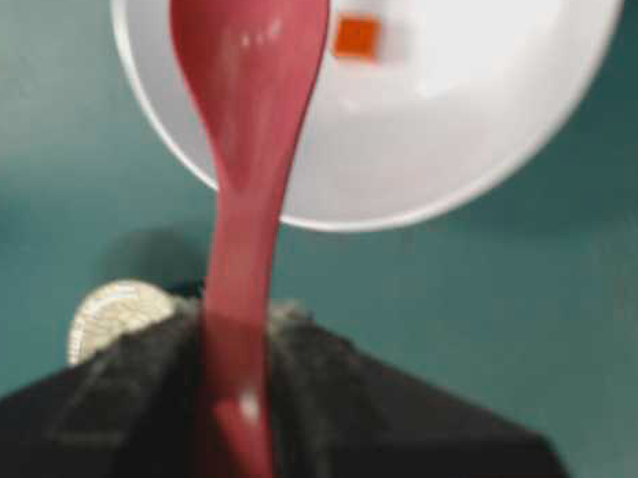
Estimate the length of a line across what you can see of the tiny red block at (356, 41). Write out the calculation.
Actual size ≈ 1.5 cm
Opposite edges: (355, 59), (360, 14)
Size in the image = sqrt((360 - 355)^2 + (59 - 14)^2) = 45 px
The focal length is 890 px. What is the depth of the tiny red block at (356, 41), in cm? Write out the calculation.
Depth = focal length * actual size / size in the image = 890 * 1.5 / 45 = 29.7 cm
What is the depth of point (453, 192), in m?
0.258
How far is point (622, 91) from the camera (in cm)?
29.3
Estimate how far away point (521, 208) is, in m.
0.312
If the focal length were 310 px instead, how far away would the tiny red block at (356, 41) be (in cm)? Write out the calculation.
Depth = focal length * actual size / size in the image = 310 * 1.5 / 45 = 10.3 cm
